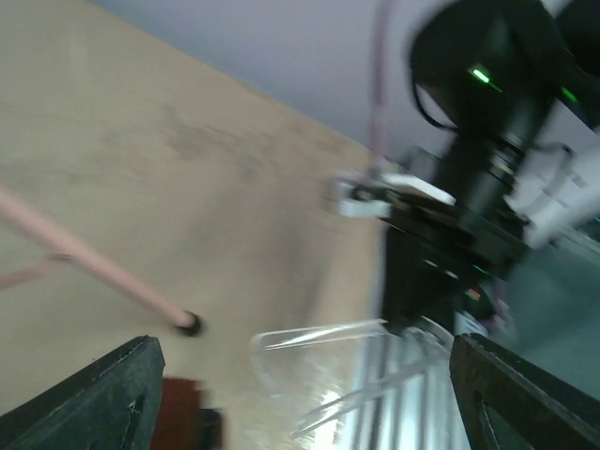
How far to the left or right of where the gripper is pointing is the pink leg at (x=17, y=215)? No need to be exact. Say it as you would aloud.
=> Fourteen centimetres to the left
